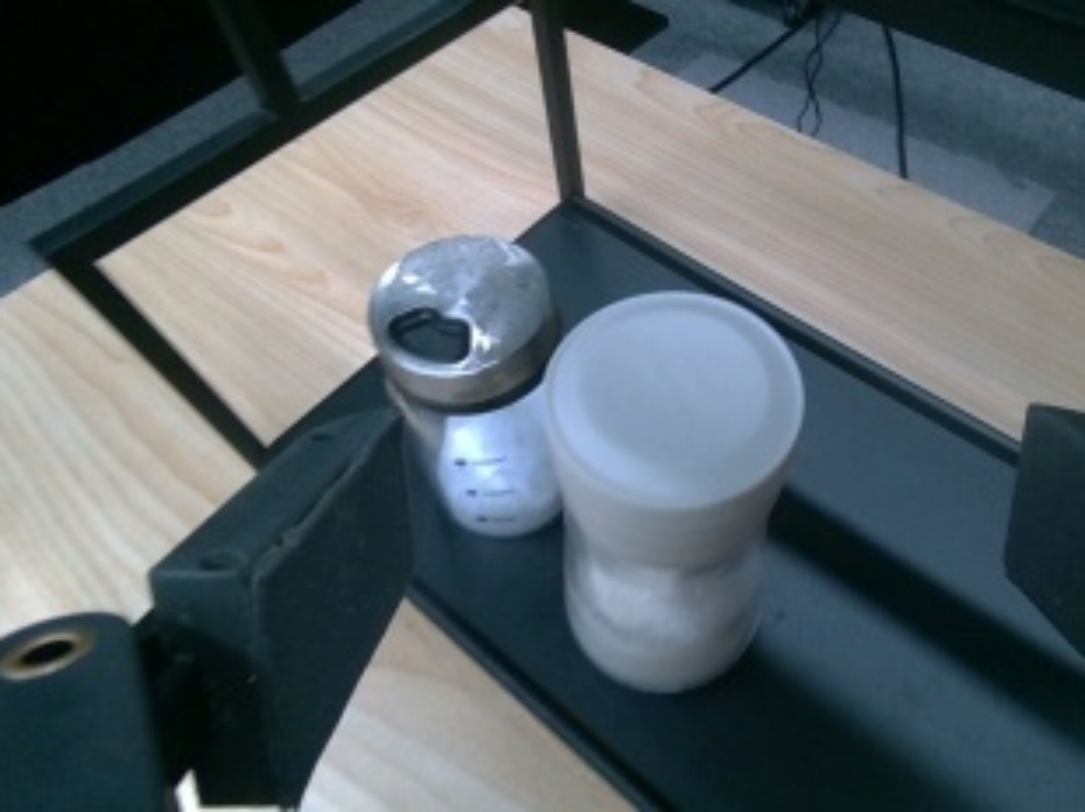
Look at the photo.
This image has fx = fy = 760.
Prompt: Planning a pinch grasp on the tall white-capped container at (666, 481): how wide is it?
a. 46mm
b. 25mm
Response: a. 46mm

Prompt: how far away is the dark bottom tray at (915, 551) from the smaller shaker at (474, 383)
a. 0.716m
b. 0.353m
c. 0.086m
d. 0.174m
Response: d. 0.174m

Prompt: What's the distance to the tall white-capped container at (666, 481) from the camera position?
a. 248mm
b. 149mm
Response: b. 149mm

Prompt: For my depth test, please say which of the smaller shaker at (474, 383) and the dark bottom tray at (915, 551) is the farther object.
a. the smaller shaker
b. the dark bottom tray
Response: b. the dark bottom tray

